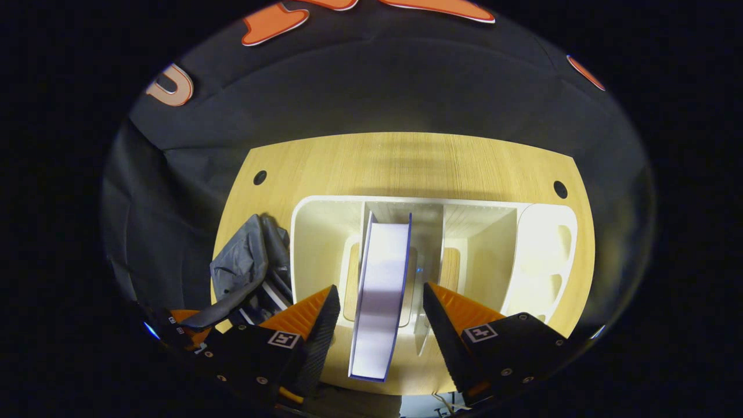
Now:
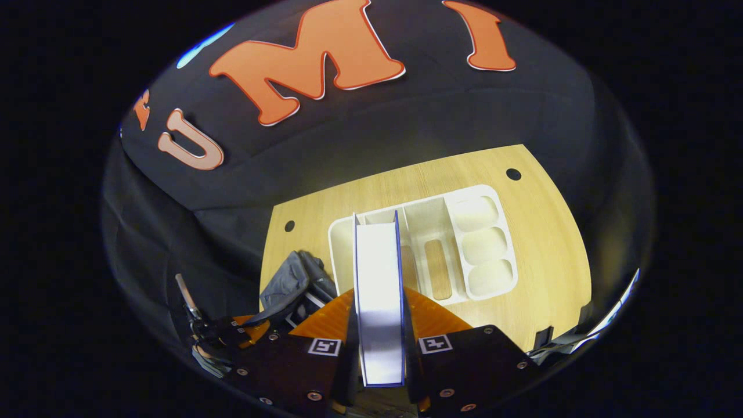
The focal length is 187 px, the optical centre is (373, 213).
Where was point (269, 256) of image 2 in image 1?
[229, 212]
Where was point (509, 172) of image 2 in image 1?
[557, 185]
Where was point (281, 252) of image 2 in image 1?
[242, 210]
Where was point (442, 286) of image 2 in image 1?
hidden
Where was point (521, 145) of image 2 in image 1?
[571, 159]
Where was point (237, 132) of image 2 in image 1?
[215, 54]
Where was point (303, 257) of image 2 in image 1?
[265, 226]
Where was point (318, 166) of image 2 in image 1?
[314, 105]
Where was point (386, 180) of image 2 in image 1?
[402, 144]
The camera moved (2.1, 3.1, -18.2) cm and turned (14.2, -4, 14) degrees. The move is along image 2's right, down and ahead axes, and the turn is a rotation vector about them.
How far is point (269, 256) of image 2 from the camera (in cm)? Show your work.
In image 1: (229, 212)
Lens distortion: too large to triangulate
Depth by eye ≈ 67.0 cm
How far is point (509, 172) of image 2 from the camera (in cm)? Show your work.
In image 1: (557, 185)
Lens distortion: too large to triangulate
Depth by eye ≈ 47.0 cm
